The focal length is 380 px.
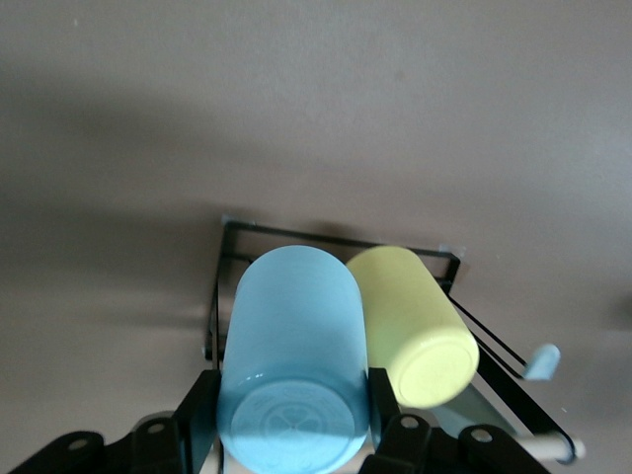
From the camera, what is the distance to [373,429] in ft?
0.436

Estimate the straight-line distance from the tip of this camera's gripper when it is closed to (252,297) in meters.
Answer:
0.043

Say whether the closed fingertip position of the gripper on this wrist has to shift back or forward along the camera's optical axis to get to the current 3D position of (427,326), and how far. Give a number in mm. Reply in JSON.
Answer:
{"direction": "forward", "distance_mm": 38}

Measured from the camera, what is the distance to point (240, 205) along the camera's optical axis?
316mm

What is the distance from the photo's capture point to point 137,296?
32.2 centimetres

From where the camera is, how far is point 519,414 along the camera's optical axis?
27.3cm

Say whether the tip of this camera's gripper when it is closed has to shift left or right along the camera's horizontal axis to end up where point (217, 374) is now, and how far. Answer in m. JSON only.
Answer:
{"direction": "left", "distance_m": 0.031}

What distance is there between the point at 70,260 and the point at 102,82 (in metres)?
0.137

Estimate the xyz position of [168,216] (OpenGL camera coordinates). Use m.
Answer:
(-0.120, 0.020, -0.304)

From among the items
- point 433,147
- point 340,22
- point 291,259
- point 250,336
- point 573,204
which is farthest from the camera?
point 573,204

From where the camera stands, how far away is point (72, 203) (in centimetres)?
28.2

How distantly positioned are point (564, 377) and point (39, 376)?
0.607 meters

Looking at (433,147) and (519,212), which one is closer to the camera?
(433,147)

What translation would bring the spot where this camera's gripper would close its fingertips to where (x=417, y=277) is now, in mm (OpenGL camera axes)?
(71, 40, -72)

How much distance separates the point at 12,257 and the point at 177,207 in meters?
0.126

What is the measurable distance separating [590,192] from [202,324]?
0.421m

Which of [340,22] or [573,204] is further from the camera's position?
[573,204]

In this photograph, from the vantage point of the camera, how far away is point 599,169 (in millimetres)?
399

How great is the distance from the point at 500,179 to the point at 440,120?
3.62 inches

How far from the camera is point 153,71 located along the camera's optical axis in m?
0.264

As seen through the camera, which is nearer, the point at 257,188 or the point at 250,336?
the point at 250,336

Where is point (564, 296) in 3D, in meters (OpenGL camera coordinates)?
(0.296, -0.067, -0.457)

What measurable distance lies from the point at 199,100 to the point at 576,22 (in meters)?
0.327

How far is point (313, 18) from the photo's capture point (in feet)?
0.911

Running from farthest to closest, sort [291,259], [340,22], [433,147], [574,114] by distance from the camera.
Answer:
[574,114]
[433,147]
[340,22]
[291,259]

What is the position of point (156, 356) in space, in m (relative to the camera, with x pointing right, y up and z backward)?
(-0.149, -0.106, -0.348)

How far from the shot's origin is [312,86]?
0.295m
